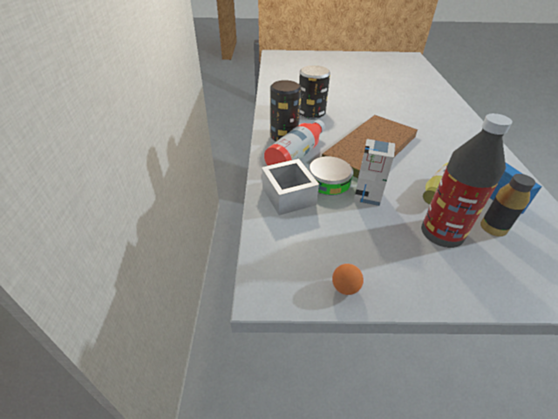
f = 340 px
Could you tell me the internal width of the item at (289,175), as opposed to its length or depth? 6 cm
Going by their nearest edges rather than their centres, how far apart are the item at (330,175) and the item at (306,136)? 3 cm
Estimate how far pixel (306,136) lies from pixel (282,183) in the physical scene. 12 cm
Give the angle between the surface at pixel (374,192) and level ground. 90°
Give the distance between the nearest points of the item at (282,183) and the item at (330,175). 1 cm
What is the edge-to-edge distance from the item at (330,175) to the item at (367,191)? 1 cm
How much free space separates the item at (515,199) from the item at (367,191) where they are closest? 17 cm
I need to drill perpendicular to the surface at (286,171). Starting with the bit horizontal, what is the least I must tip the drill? 0°
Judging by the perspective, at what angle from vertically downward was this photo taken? 47°
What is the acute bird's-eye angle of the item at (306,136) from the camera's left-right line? 55°
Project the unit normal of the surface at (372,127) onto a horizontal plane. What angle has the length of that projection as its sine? 0°
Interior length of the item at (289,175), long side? 7 cm
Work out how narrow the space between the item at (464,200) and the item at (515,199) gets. 4 cm
